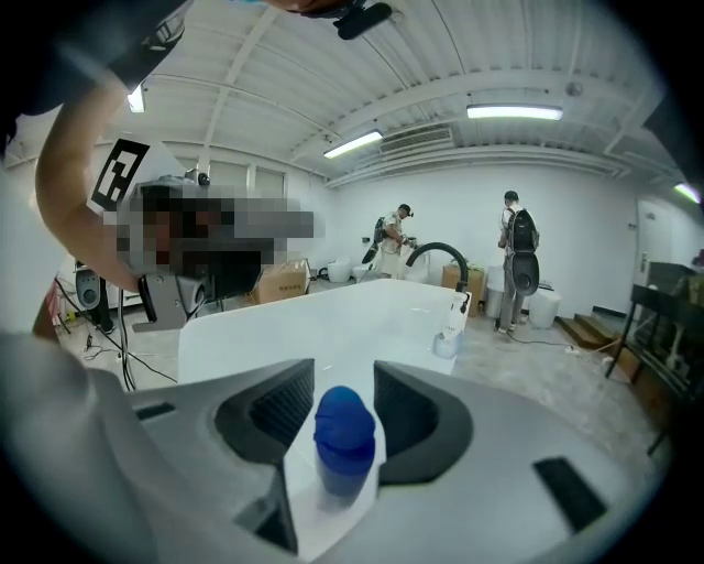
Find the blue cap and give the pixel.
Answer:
[343,431]

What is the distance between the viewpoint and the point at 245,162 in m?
2.504

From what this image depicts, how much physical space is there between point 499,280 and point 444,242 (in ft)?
3.706

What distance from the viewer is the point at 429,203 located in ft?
8.976

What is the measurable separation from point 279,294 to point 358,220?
2.609 metres

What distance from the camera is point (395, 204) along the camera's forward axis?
3187 millimetres

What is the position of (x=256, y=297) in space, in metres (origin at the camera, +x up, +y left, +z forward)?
(-0.249, 1.243, 2.184)

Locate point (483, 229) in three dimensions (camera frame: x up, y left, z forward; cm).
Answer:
(83.8, -229.0, 221.1)

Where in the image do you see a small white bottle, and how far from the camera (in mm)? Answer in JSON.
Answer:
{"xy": [449, 337], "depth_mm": 315}

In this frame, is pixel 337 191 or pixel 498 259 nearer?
pixel 498 259

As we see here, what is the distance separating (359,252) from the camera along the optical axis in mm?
4040

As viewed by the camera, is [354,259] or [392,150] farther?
[354,259]

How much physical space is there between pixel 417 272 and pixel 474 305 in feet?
3.478

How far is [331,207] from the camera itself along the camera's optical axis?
4132 mm

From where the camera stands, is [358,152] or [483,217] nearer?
[483,217]

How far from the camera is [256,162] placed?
104.13 inches

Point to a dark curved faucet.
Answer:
[458, 259]

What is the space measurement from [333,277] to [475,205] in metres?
3.183

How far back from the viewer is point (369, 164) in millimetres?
3000

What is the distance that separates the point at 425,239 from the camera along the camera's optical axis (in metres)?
2.927
